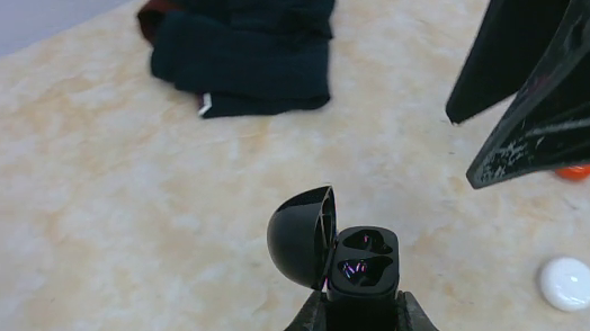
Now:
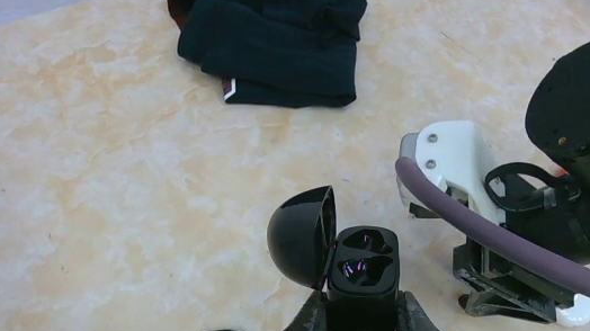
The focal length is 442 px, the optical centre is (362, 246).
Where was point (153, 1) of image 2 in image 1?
[125, 25]
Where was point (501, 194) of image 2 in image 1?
moved
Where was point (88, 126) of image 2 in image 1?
[69, 157]
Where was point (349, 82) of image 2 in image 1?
[322, 82]
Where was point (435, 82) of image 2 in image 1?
[414, 72]
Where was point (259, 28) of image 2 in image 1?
[226, 39]
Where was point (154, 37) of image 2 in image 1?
[128, 61]
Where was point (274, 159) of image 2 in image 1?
[253, 169]
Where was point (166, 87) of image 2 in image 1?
[142, 109]
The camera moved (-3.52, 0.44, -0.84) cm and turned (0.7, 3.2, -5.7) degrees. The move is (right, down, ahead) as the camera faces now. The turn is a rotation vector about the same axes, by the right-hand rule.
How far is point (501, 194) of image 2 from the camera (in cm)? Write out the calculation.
Match in image 1: it moved, so can't triangulate
Depth: about 27.0 cm
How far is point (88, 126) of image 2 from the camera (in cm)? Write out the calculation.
Match in image 1: (69, 157)
Lens distortion: small
Corrected for the turn = (69, 157) rotated by (-0.7, -3.2, 5.7) degrees = (44, 128)
Shift in x = 44 - 88 = -44 px
Pixels from centre = 44 - 362 = -318 px
Depth = (focal length * move right - pixels from centre * move ahead) / shift = (442 * (-3.52) - (-318) * (-0.84)) / (-44) = (-1555.84 - 267.12) / (-44) = -1822.96 / (-44) = 41.4 cm
